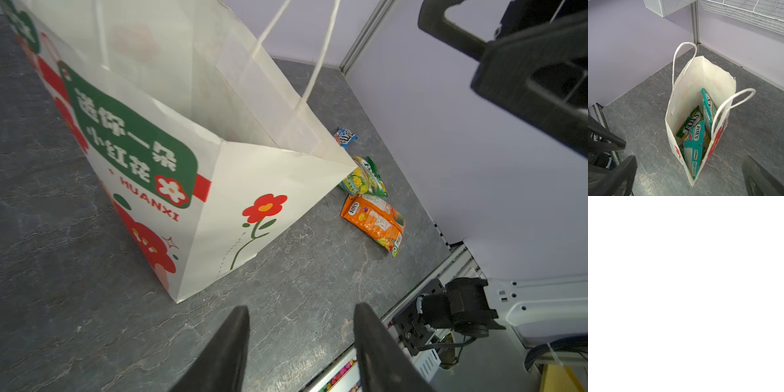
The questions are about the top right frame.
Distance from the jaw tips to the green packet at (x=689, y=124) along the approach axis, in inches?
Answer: 10.5
